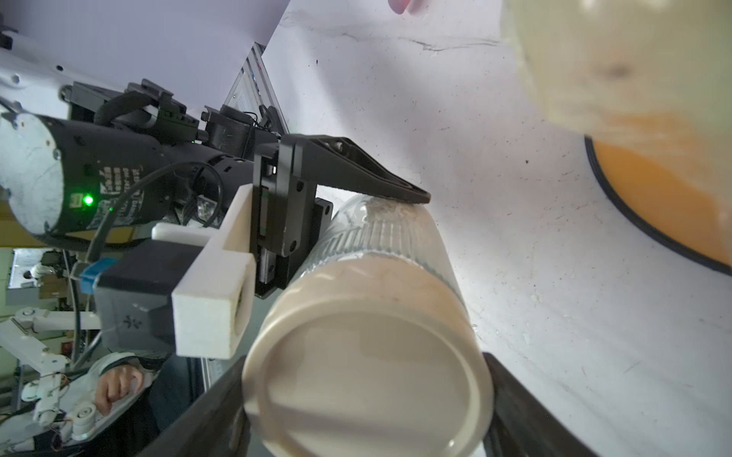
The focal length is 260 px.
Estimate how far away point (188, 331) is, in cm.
9.3
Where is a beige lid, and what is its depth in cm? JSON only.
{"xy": [367, 378], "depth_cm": 7.7}
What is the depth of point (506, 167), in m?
0.26
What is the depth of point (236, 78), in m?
0.69
